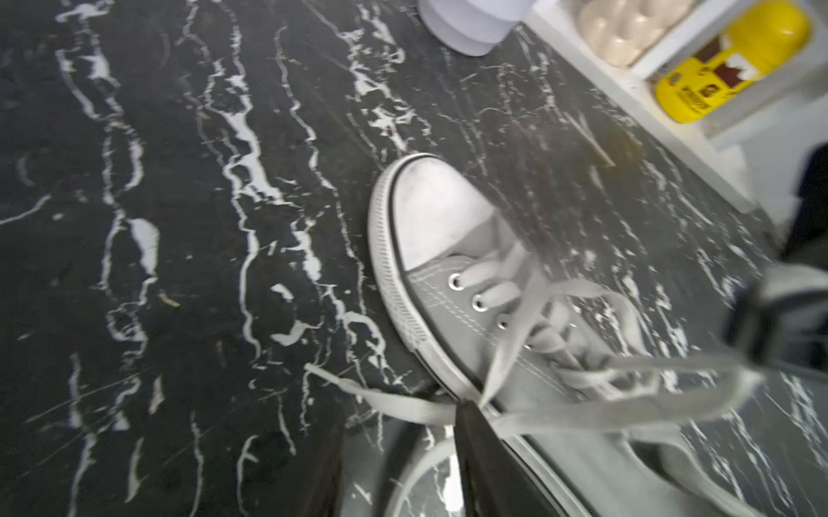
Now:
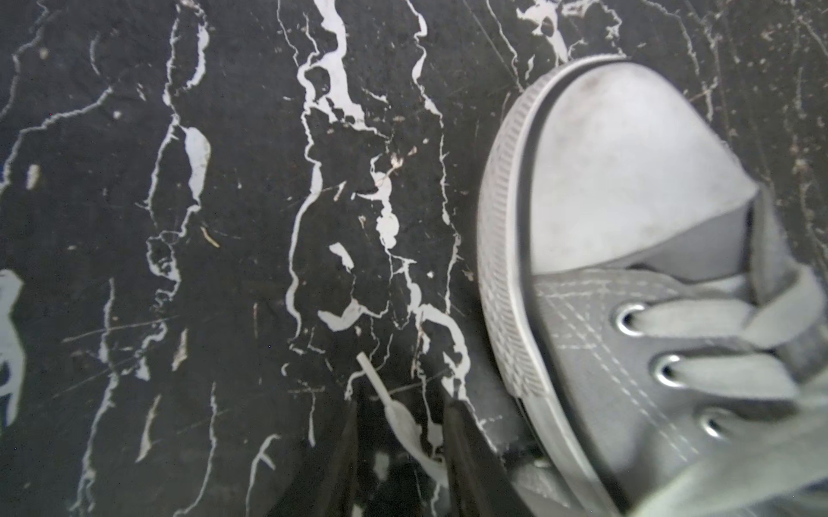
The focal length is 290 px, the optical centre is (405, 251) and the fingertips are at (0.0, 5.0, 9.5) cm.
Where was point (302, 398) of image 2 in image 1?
[271, 401]
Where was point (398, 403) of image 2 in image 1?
[347, 379]
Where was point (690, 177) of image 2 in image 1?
[465, 209]
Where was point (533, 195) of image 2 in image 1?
[397, 228]
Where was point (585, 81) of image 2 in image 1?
[410, 168]
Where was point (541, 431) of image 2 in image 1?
[431, 363]
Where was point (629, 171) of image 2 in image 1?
[438, 209]
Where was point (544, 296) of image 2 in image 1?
[414, 281]
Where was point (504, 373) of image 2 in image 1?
[404, 337]
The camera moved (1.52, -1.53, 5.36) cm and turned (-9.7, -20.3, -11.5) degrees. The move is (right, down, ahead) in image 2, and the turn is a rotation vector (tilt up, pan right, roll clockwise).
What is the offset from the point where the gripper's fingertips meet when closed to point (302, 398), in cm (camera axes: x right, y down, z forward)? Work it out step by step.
In image 1: (271, 401)
Lens distortion: small
With the camera's turn undone = (271, 401) rotated by (9.7, 20.3, 11.5) degrees = (368, 317)
Shift in y = 317 - 398 = -81 px
Pixels from centre = 317 - 251 = 66 px
Depth = (focal length * move down - pixels from centre * move ahead) / shift = (290 * (-1.53) - 66 * 5.36) / (-81) = (-443.7 - 353.76) / (-81) = -797.46 / (-81) = 9.8 cm
Right of the camera: about -3.5 cm
Down from the camera: about 4.7 cm
Offset = (right, down, depth) - fingertips = (-3.5, 4.7, 9.8) - (0.0, 5.0, 9.5) = (-3.5, -0.3, 0.3) cm
Between the fingers? maybe
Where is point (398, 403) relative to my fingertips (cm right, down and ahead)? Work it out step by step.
In image 1: (347, 379)
Lens distortion: small
With the camera's turn undone = (347, 379) rotated by (9.7, 20.3, 11.5) degrees = (433, 319)
Shift in y = 319 - 403 = -84 px
Pixels from centre = 319 - 251 = 68 px
Depth = (focal length * move down - pixels from centre * move ahead) / shift = (290 * (-1.53) - 68 * 5.36) / (-84) = (-443.7 - 364.48) / (-84) = -808.18 / (-84) = 9.6 cm
Right of the camera: about -0.2 cm
Down from the camera: about 4.7 cm
Offset = (right, down, depth) - fingertips = (-0.2, 4.7, 9.6) - (0.0, 5.0, 9.5) = (-0.2, -0.3, 0.1) cm
Between the fingers? yes
